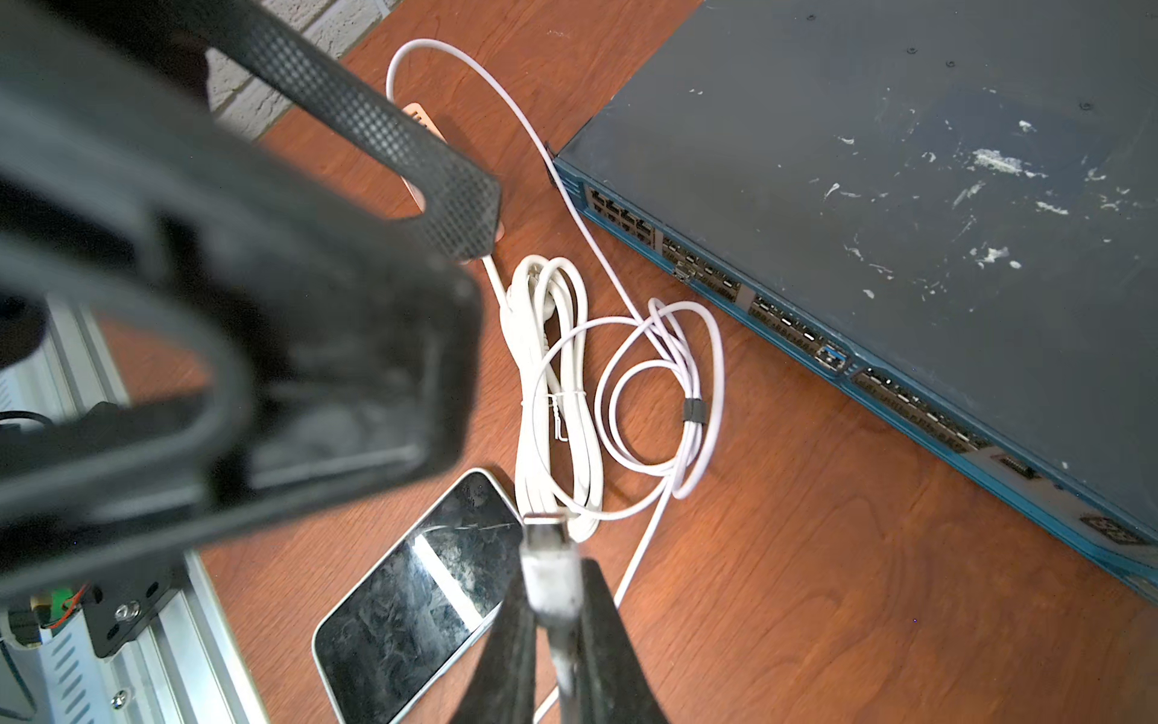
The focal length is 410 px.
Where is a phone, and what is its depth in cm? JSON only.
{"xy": [420, 609], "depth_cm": 25.1}
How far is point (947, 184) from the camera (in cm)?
23.2
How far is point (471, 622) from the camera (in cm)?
24.2
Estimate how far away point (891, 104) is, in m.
0.26
